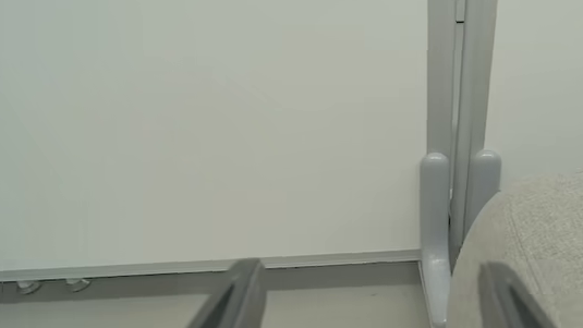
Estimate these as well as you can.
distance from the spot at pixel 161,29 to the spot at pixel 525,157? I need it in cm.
50
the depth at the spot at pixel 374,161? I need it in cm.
75
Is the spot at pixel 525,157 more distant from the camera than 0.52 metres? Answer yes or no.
yes
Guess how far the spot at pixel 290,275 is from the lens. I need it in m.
0.93
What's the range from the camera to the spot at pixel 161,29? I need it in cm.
71
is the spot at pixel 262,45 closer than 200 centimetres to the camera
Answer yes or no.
yes
